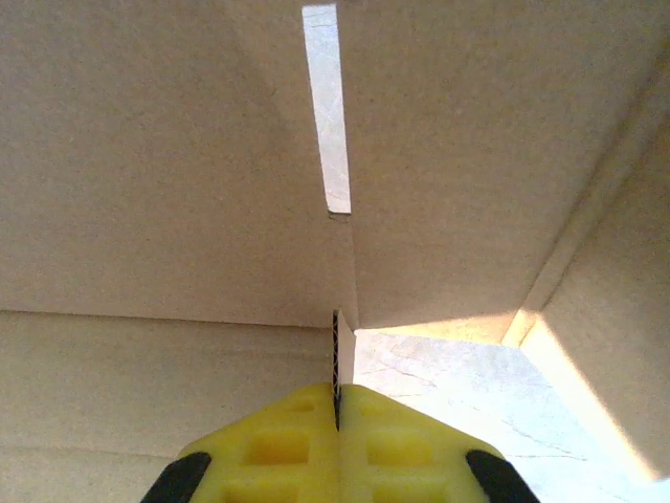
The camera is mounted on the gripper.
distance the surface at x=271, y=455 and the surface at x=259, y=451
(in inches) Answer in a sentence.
The direct distance between the surface at x=271, y=455 and the surface at x=259, y=451 works out to 0.1 inches.

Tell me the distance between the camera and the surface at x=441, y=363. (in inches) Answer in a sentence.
The surface at x=441, y=363 appears at a camera distance of 7.9 inches.

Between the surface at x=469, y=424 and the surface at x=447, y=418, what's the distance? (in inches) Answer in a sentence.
The segment joining the surface at x=469, y=424 and the surface at x=447, y=418 has a length of 0.4 inches.

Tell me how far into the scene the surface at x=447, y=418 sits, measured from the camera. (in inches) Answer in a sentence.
The surface at x=447, y=418 sits 8.0 inches from the camera.

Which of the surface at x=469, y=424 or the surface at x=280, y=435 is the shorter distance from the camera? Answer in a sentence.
Of the surface at x=469, y=424 and the surface at x=280, y=435, the lower depth value goes to the surface at x=280, y=435.

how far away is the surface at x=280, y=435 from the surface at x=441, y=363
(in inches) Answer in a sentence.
The 3D distance between the surface at x=441, y=363 and the surface at x=280, y=435 comes to 5.7 inches.

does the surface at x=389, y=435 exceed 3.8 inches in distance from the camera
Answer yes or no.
No

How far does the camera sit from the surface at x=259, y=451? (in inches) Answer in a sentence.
In this image, the depth of the surface at x=259, y=451 is roughly 2.8 inches.

